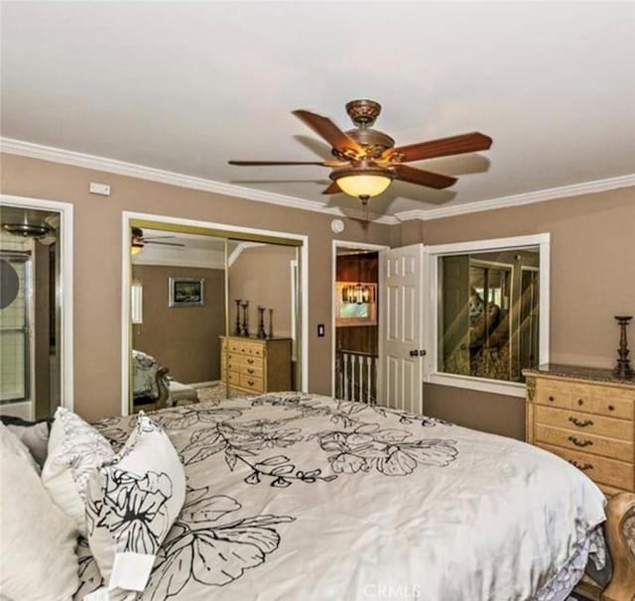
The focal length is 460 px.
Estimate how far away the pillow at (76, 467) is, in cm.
135.3
